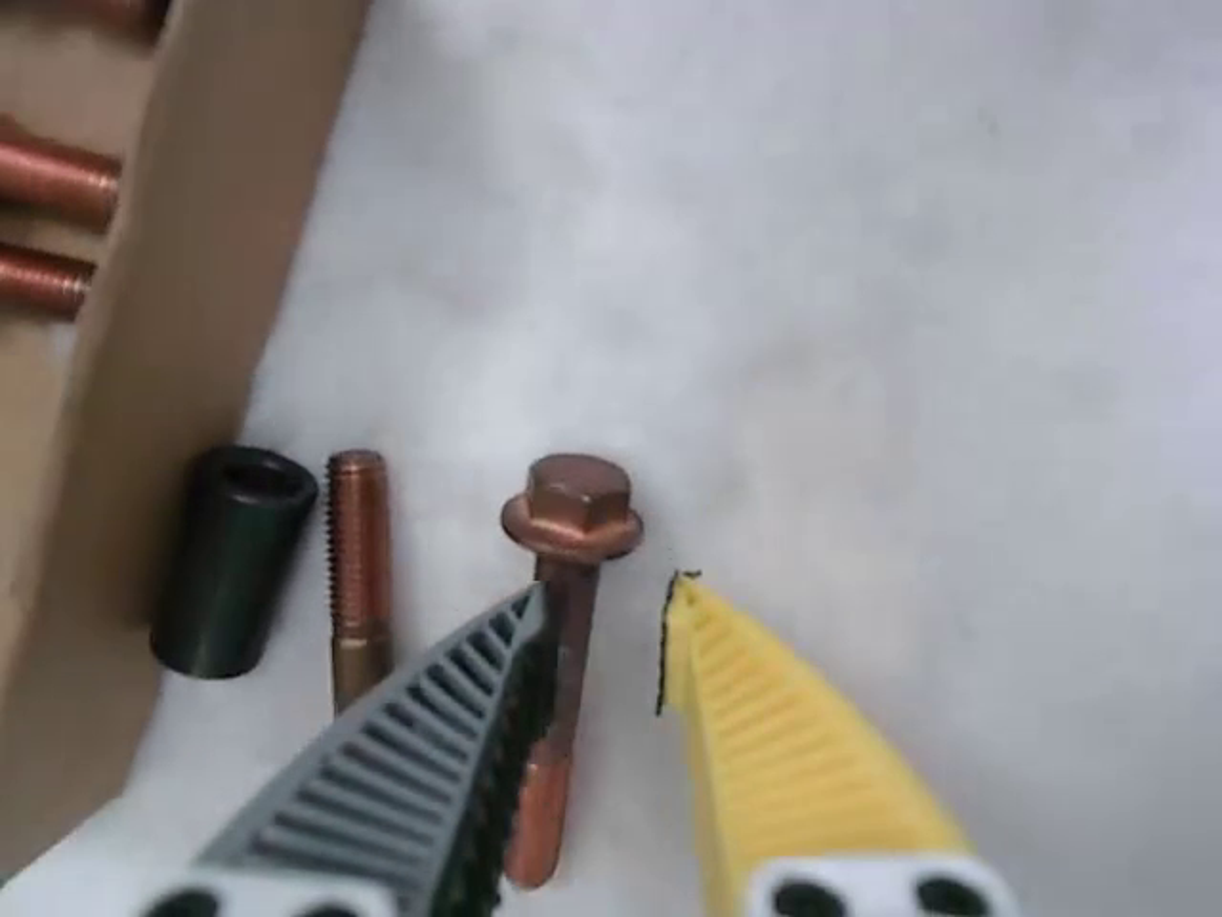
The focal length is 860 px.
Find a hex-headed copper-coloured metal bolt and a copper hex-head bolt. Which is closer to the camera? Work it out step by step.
Hex-headed copper-coloured metal bolt: pixel (65, 180), depth ≈ 15.1 cm
Copper hex-head bolt: pixel (592, 511), depth ≈ 12.4 cm
Depths: 12.4 < 15.1
Answer: copper hex-head bolt
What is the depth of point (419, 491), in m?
0.159
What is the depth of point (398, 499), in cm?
16.1
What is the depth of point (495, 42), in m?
0.136
